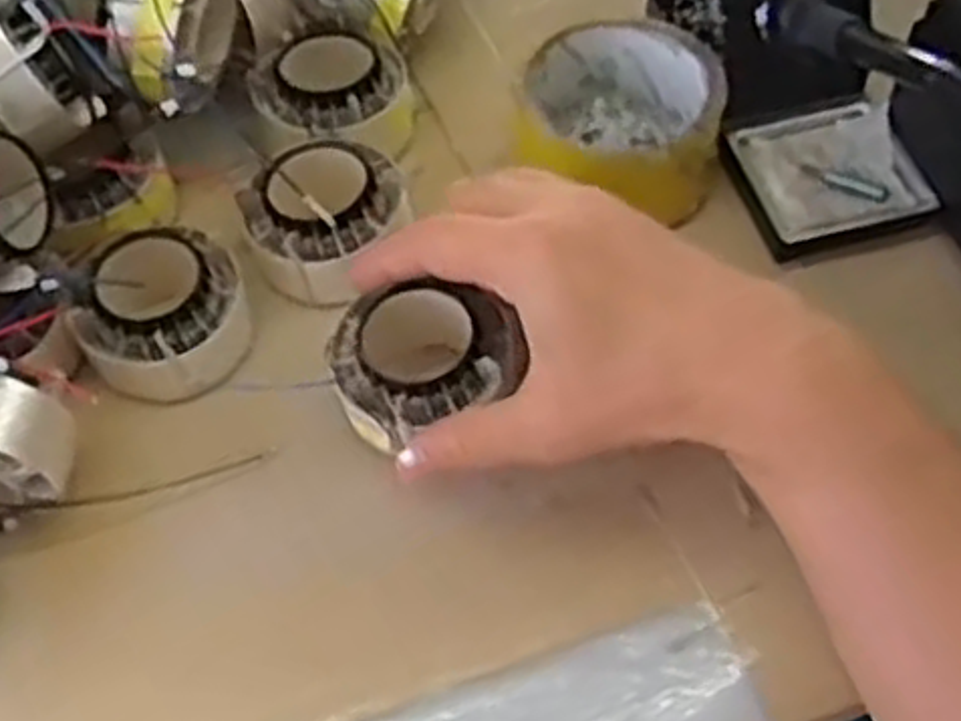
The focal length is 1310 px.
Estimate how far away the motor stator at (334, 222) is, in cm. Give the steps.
Edges: (372, 148), (274, 289)
Actual span ≈ 7.1 cm
Span in pixels = sqrt((372 - 274)^2 + (289 - 148)^2) = 172 px
Depth = focal length * actual span / span in pixels = 1310 * 7.1 / 172 = 54.1 cm
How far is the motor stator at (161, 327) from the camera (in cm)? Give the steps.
Edges: (69, 315), (252, 315)
Actual span ≈ 7.1 cm
Span in pixels = 252 - 69 = 183 px
Depth = focal length * actual span / span in pixels = 1310 * 7.1 / 183 = 50.8 cm
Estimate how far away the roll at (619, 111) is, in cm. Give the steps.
Edges: (514, 120), (722, 120)
Actual span ≈ 8.8 cm
Span in pixels = 722 - 514 = 208 px
Depth = focal length * actual span / span in pixels = 1310 * 8.8 / 208 = 55.4 cm
